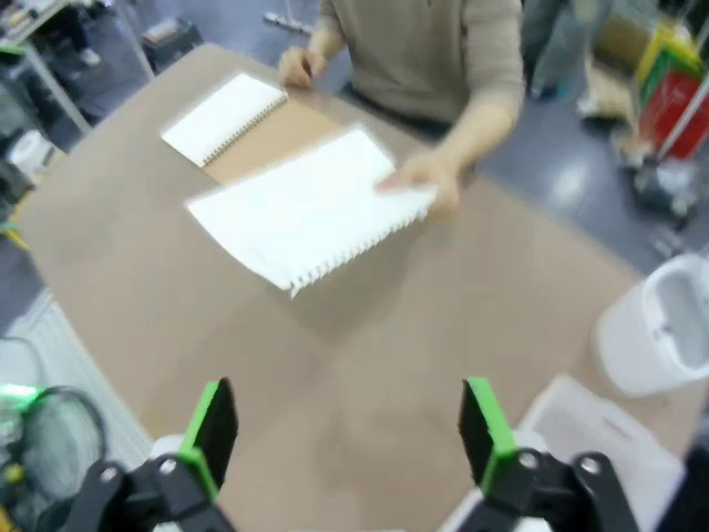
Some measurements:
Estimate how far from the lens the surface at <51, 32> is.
201.5 centimeters

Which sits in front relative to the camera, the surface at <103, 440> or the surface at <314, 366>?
the surface at <314, 366>

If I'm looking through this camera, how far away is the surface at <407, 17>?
58.0 centimeters

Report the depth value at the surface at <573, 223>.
152.8 centimeters

